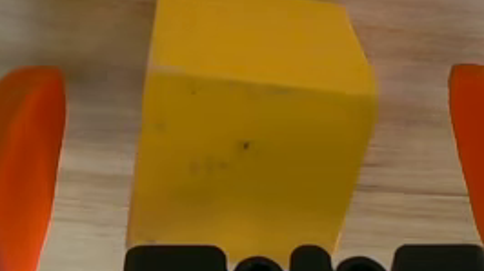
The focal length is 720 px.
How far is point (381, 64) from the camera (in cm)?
16.0
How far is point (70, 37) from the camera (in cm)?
15.4
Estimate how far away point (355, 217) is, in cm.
18.0
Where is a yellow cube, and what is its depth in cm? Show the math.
Pixel: (259, 82)
Endpoints: (143, 113), (366, 143)
Size in pixels = √((366 − 143)² + (143 − 113)²) = 225 px
True size ≈ 3.8 cm
Distance from the camera = focal length × true size / size in pixels = 720 × 3.8 / 225 = 12.2 cm
